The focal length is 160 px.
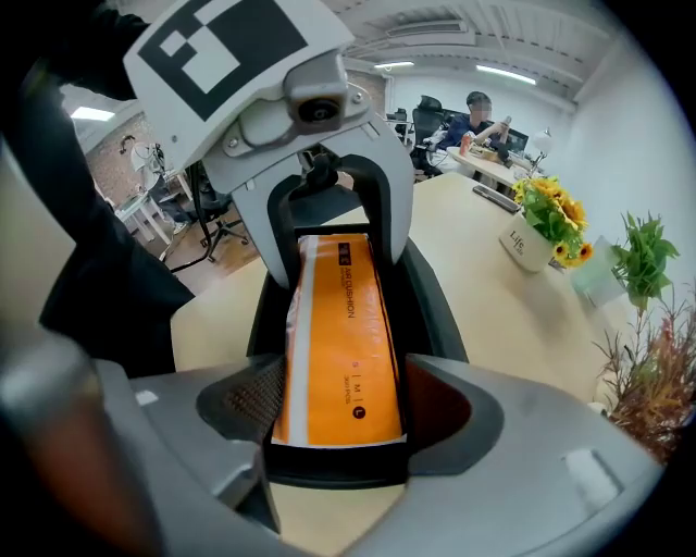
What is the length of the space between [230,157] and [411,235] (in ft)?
1.003

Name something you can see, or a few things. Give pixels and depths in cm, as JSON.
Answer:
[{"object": "pack", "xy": [337, 325], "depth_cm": 9.6}]

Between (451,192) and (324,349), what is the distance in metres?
0.577

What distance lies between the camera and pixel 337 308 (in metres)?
0.104

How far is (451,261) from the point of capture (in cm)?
26.1

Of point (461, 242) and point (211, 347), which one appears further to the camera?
point (461, 242)

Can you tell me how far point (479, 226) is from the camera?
12.77 inches

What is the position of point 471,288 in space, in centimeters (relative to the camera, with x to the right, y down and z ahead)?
(19.8, 2.5, 22.4)

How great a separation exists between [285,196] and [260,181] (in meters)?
0.023

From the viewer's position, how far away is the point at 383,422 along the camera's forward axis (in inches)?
1.90

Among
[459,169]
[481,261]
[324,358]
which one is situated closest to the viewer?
[324,358]

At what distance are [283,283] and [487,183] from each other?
1690 millimetres

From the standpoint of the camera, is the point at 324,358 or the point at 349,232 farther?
the point at 349,232

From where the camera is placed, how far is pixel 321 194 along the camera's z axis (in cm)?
107.3

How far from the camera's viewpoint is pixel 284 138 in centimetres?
8.6

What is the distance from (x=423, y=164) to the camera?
155.0cm

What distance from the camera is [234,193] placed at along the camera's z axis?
0.325 ft

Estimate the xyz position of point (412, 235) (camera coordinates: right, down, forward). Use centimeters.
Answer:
(12.9, -7.5, 30.7)
